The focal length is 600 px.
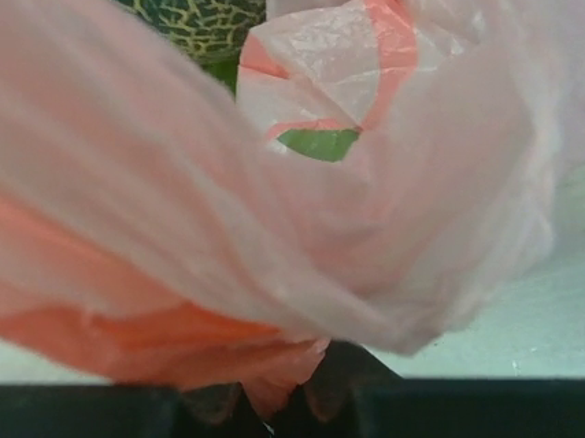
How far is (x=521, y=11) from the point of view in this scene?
0.155 m

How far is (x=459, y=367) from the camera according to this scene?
0.193 meters

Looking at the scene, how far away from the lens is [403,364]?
21.0cm

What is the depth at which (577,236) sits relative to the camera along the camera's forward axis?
164mm

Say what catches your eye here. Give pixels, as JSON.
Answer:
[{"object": "bag", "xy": [163, 337]}]

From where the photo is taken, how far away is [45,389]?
0.109ft

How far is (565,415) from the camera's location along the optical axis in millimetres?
32

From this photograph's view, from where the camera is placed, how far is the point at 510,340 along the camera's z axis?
0.180m

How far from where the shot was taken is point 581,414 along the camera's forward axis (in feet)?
0.106
